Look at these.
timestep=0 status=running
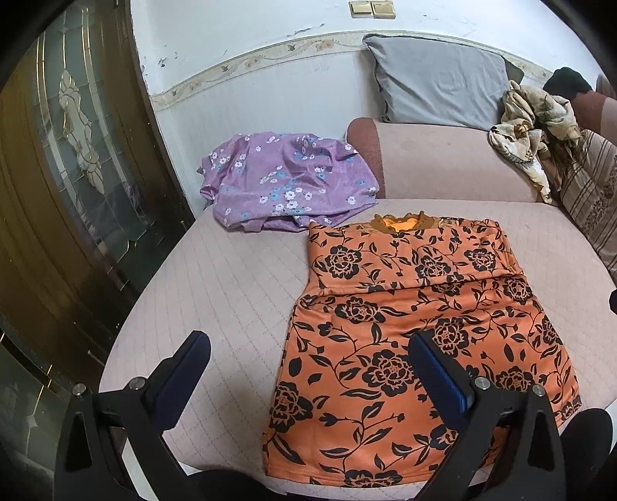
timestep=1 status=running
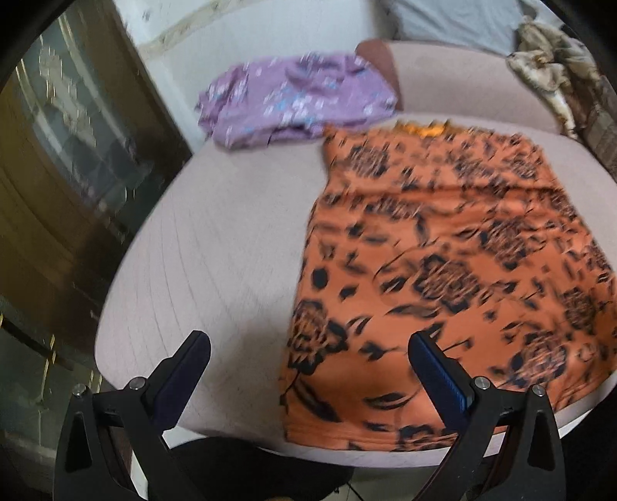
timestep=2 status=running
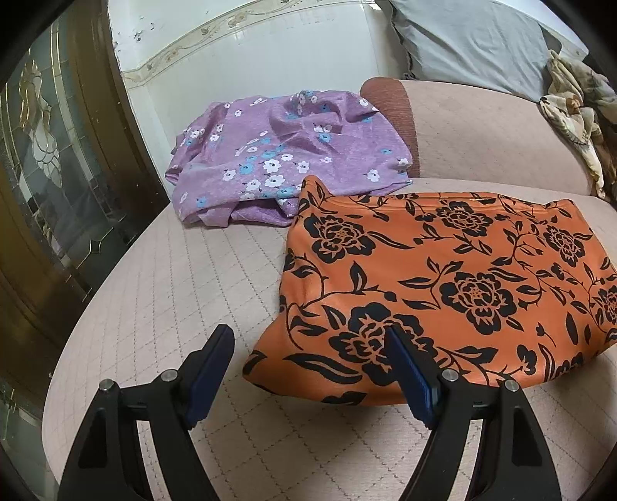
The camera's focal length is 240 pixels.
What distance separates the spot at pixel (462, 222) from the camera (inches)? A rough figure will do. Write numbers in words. Ten inches
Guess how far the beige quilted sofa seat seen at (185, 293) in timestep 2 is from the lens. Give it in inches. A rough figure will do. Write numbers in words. Eleven inches
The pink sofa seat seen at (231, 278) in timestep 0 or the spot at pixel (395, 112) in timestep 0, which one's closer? The pink sofa seat seen at (231, 278) in timestep 0
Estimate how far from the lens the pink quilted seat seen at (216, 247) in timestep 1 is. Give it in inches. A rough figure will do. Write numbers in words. Thirteen inches
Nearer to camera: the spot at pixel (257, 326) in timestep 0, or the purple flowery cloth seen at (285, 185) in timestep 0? The spot at pixel (257, 326) in timestep 0
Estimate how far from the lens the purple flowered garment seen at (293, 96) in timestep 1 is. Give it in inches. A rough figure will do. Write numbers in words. Seventeen inches
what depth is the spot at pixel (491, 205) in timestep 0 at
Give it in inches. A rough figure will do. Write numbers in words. Twenty-two inches
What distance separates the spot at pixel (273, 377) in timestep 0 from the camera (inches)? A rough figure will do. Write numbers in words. Twelve inches
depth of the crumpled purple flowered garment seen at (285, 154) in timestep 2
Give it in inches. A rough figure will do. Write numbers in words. Thirteen inches
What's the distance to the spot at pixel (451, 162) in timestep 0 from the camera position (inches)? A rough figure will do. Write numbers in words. Twenty-three inches
